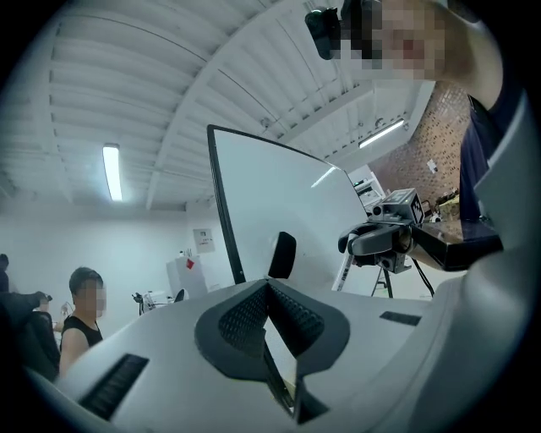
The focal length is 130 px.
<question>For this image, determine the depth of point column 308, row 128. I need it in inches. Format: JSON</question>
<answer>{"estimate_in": 70.6}</answer>
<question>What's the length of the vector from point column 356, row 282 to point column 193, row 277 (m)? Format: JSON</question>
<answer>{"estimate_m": 2.538}</answer>
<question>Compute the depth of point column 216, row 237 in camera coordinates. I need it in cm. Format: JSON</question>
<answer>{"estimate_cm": 322.8}</answer>
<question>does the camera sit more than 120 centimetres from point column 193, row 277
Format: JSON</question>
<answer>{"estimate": true}</answer>
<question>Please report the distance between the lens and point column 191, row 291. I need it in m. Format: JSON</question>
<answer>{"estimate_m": 1.882}</answer>
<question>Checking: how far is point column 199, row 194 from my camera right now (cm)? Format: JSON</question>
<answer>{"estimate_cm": 293.6}</answer>
